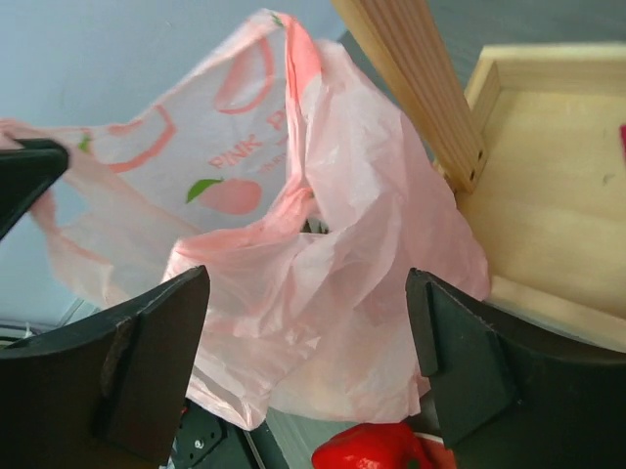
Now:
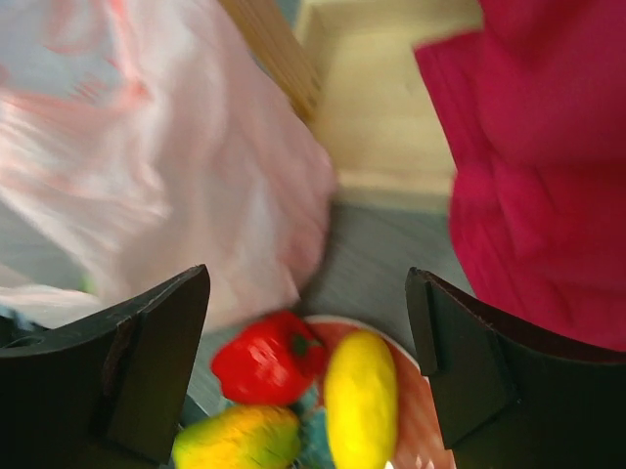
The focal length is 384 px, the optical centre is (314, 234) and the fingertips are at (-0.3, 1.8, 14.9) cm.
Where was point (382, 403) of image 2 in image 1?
out of view
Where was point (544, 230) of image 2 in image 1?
out of view
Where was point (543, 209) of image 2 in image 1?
out of view
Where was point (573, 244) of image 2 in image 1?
out of view
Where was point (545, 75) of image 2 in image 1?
out of view
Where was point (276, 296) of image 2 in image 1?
[398, 416]
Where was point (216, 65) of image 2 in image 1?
[396, 209]
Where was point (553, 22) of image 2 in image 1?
out of view
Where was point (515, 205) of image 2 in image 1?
out of view
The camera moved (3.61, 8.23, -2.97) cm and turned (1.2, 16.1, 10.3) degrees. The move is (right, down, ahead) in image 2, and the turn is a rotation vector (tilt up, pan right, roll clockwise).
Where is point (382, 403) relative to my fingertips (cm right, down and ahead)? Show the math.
In image 1: out of view, so can't triangulate
Depth ≈ 28.4 cm
Right of the camera = (x − centre x) × depth ÷ focal length = (382 − 314) × 28.4 ÷ 384 = 5.0 cm
Down from the camera = (y − centre y) × depth ÷ focal length = (403 − 234) × 28.4 ÷ 384 = 12.5 cm
Offset = (right, down, depth) − fingertips = (5.0, 12.5, 28.4) − (-0.3, 1.8, 14.9) = (5.3, 10.7, 13.5) cm
Between the fingers? no
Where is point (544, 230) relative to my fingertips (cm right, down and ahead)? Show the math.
In image 1: out of view, so can't triangulate
Depth ≈ 27.9 cm
Right of the camera ≈ 16.9 cm
Down from the camera ≈ -0.3 cm
Offset = (right, down, depth) − fingertips = (16.9, -0.3, 27.9) − (-0.3, 1.8, 14.9) = (17.2, -2.1, 13.0) cm
Between the fingers? no
